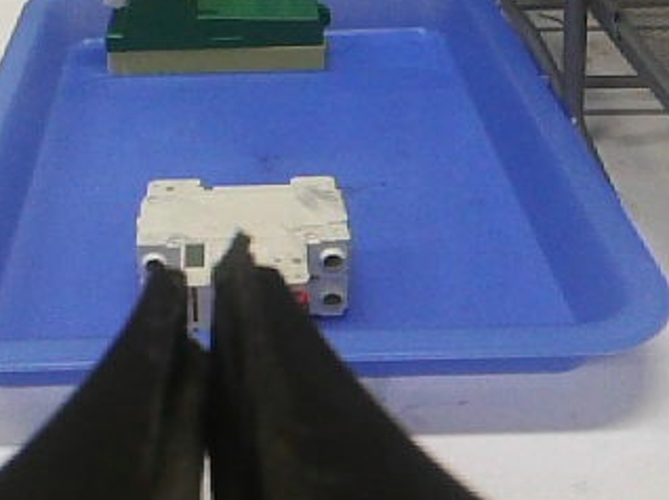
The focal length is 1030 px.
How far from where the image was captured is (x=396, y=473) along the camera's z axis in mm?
80

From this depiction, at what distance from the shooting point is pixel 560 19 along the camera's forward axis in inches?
23.54

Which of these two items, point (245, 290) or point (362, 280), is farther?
point (362, 280)

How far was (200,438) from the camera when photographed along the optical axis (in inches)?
4.06

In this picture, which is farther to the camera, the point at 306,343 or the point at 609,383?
the point at 609,383

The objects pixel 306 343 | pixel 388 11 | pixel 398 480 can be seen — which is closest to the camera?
pixel 398 480

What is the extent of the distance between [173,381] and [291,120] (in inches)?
16.36

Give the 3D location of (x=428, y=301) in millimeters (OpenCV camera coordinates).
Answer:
(34, 19, 397)

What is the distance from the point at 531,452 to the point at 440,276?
0.285 ft

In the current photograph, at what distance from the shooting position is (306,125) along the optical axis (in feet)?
1.649

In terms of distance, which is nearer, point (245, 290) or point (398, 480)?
point (398, 480)

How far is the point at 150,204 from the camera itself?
14.93 inches

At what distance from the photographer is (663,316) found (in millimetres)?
349

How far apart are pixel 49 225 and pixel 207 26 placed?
0.523ft

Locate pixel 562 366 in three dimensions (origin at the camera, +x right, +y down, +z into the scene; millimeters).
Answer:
(75, 38, 365)

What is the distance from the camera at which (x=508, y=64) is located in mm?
494

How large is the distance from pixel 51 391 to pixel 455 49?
0.305 m

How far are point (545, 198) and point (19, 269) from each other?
21.2 centimetres

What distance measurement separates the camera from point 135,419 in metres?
0.086

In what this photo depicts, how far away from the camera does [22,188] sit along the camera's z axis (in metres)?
0.443

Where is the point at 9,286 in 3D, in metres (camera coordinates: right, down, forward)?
(-0.125, 0.015, 0.395)

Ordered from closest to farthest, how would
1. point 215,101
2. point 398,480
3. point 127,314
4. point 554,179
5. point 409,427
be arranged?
point 398,480 → point 409,427 → point 127,314 → point 554,179 → point 215,101
